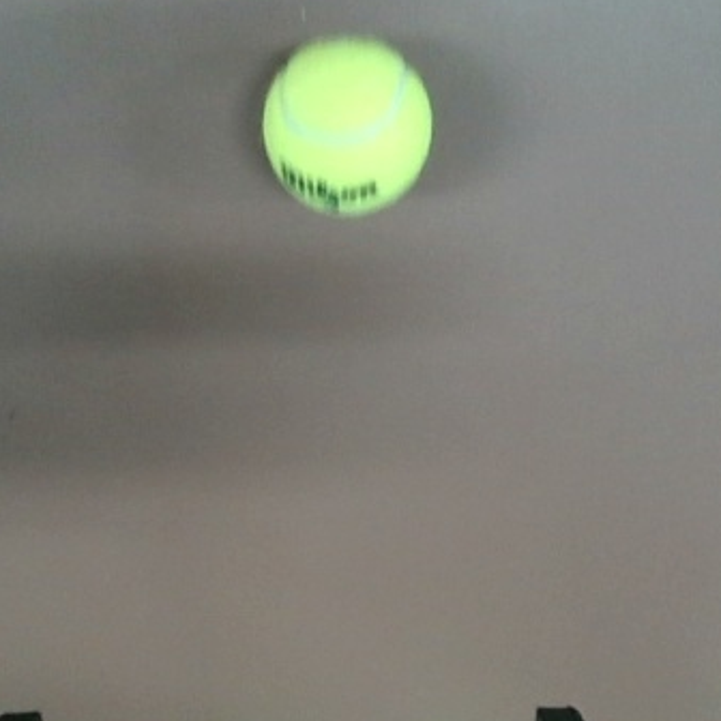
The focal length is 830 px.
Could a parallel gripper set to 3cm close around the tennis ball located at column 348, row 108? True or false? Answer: False
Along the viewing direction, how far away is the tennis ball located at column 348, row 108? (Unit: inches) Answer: 12.1
